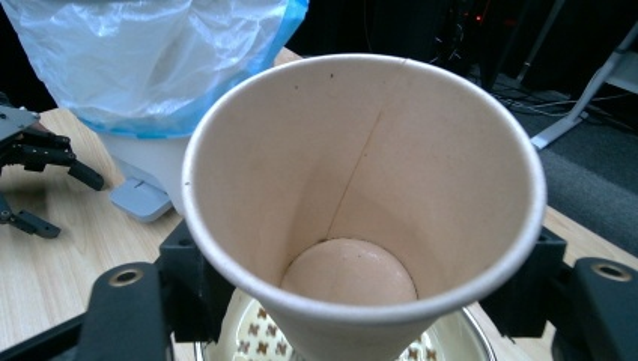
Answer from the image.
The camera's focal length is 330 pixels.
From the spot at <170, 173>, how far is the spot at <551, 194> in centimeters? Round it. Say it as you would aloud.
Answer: one hundred fifty-five centimetres
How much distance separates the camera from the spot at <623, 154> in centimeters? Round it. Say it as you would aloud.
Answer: one hundred fifty-eight centimetres
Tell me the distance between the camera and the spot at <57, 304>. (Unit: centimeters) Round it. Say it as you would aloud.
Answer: thirty-one centimetres
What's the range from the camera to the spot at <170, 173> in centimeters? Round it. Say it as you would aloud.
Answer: thirty-three centimetres
